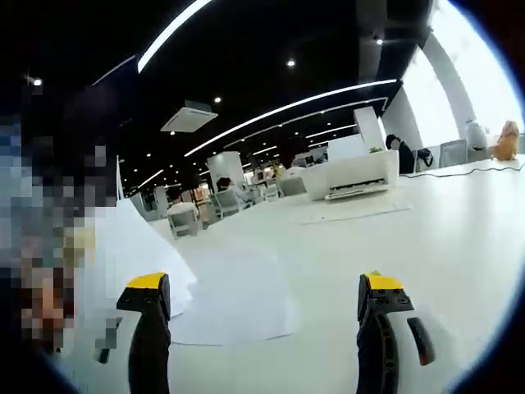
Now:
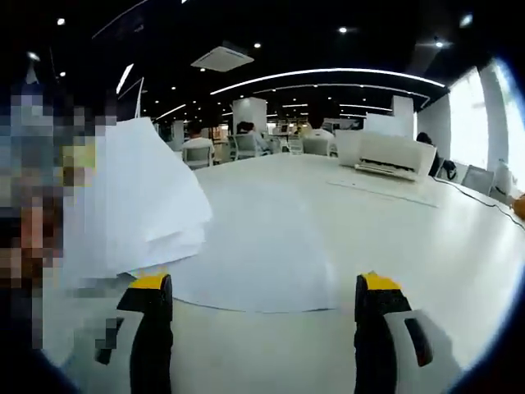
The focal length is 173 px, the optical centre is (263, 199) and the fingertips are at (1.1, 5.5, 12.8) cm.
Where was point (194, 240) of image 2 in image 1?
[184, 299]
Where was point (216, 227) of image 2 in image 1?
[201, 288]
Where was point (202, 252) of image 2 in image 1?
[191, 308]
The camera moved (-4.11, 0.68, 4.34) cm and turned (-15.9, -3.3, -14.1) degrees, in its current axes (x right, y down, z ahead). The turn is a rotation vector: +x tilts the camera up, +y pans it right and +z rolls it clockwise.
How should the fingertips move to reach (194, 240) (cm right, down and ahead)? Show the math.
In image 1: (184, 299)
Lens distortion: too large to triangulate
Estimated depth ≈ 16.9 cm
Right of the camera ≈ -7.2 cm
Down from the camera ≈ 4.3 cm
From the fingertips = (right, down, depth) - fingertips = (-7.2, 4.3, 16.9) - (1.1, 5.5, 12.8) = (-8.3, -1.2, 4.1) cm
Between the fingers? no
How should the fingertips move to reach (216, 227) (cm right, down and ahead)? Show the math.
In image 1: (201, 288)
Lens distortion: too large to triangulate
Estimated depth ≈ 20.6 cm
Right of the camera ≈ -5.8 cm
Down from the camera ≈ 3.5 cm
From the fingertips = (right, down, depth) - fingertips = (-5.8, 3.5, 20.6) - (1.1, 5.5, 12.8) = (-6.9, -2.0, 7.8) cm
Between the fingers? no
